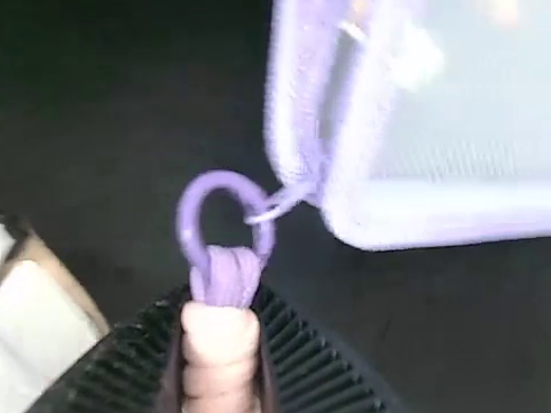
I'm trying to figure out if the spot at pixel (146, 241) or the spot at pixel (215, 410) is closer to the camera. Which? the spot at pixel (215, 410)
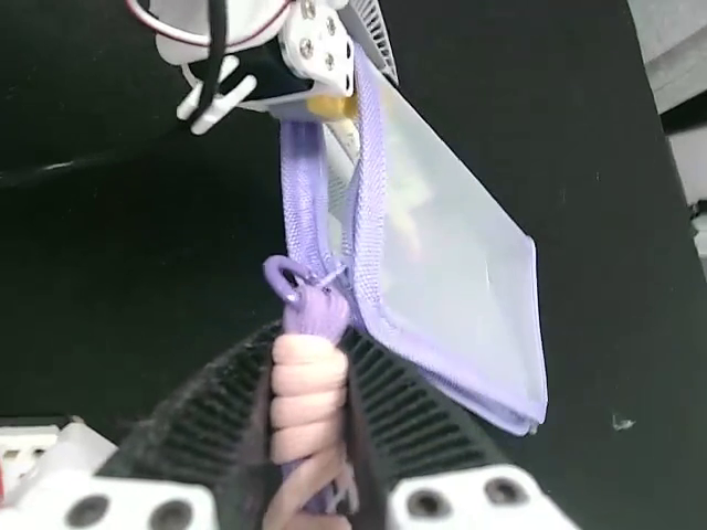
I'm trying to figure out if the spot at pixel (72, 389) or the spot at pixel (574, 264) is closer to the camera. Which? the spot at pixel (72, 389)
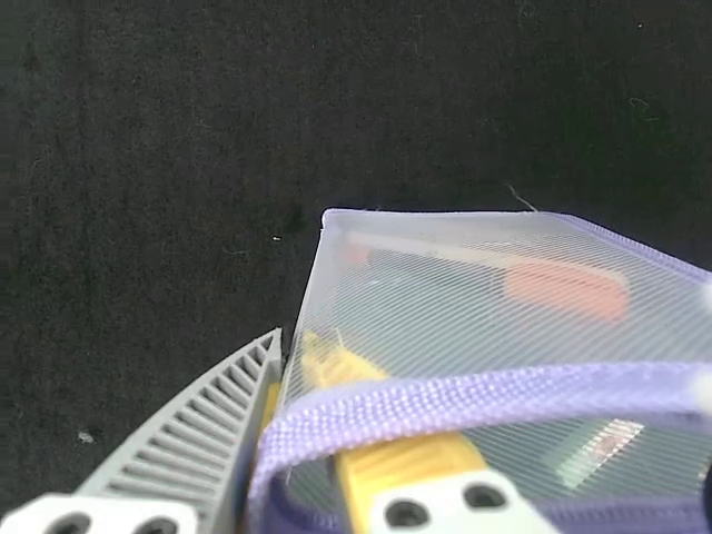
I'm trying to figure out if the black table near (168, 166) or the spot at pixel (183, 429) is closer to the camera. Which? the spot at pixel (183, 429)
